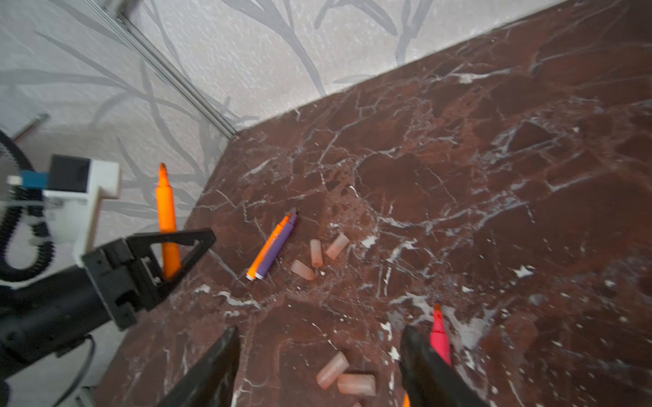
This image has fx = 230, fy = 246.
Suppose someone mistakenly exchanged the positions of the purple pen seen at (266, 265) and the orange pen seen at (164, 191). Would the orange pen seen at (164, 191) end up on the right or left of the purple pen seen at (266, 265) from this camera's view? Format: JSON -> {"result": "right"}
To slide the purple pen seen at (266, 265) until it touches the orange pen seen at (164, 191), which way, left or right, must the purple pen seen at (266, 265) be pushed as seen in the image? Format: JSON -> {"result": "left"}
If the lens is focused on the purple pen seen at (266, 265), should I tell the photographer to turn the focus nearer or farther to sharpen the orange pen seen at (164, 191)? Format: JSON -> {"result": "nearer"}
